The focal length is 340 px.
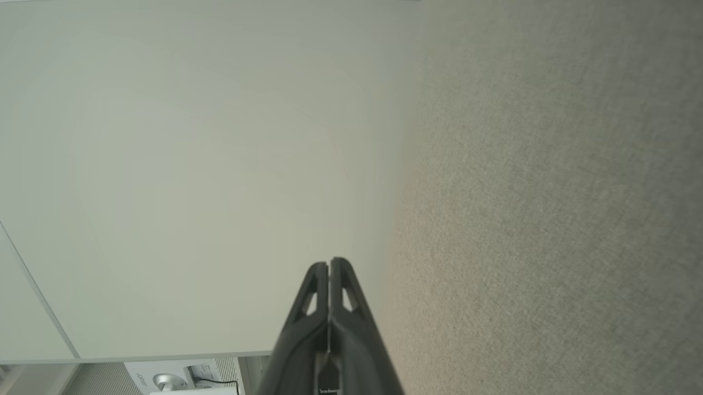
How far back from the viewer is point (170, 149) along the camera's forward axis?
2.378 feet

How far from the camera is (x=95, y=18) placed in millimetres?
611

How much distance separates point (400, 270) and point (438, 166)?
166 mm

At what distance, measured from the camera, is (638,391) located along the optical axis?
0.129 m

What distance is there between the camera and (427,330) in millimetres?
322

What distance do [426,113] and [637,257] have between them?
247mm

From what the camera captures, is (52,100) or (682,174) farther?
(52,100)

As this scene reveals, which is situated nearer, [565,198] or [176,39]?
[565,198]

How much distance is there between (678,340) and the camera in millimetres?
117

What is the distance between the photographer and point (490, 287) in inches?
8.86

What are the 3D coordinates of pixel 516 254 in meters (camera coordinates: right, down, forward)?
(0.097, 0.034, 0.201)

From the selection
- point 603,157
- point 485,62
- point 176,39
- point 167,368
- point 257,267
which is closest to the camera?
point 603,157

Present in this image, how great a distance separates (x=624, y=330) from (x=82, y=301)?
113.2cm

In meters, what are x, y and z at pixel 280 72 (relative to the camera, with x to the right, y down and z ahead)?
(-0.143, -0.248, 0.697)

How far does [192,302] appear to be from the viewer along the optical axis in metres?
0.892

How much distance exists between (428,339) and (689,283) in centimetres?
23.3

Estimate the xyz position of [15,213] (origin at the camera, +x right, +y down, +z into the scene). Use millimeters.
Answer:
(-799, 33, 724)

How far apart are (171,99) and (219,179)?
188 millimetres

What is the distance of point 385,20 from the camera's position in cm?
68.5

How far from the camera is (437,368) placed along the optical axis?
297 mm

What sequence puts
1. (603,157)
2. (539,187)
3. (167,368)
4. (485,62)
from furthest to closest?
(167,368) > (485,62) > (539,187) > (603,157)

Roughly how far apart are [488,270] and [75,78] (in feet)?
2.656

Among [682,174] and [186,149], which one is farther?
[186,149]
